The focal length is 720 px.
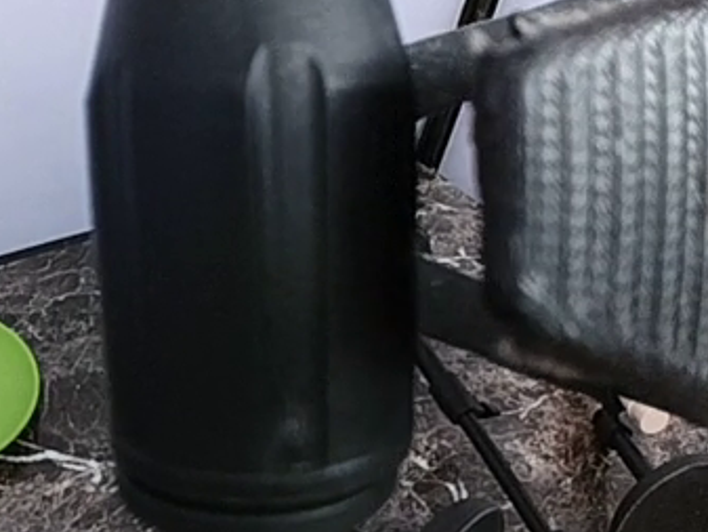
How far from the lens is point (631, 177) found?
3.8 centimetres

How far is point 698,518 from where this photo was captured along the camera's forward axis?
0.419 meters

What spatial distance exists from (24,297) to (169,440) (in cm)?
51.7

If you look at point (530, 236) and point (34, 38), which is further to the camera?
point (34, 38)

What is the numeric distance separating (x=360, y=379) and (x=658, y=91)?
2.6cm

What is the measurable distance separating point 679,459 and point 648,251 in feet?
1.441

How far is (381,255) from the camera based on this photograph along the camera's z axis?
46 mm

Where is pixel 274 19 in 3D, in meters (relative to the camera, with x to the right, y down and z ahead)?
(-0.004, -0.015, 0.041)

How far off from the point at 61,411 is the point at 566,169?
451mm

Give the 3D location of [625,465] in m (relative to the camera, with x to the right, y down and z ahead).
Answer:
(0.226, 0.157, 0.549)

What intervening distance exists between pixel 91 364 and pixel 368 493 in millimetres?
463

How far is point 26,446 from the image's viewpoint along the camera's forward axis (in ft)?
1.307

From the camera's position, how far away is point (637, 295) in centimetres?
3.9

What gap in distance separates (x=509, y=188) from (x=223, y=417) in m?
0.023

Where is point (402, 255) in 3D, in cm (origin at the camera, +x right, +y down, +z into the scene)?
(0.3, -0.1, 4.8)

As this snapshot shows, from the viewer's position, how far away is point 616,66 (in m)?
0.037

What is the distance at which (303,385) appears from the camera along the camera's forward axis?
4.5 cm

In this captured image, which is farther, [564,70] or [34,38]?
[34,38]

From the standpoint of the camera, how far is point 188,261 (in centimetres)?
4.3

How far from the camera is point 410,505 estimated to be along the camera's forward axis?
454 mm
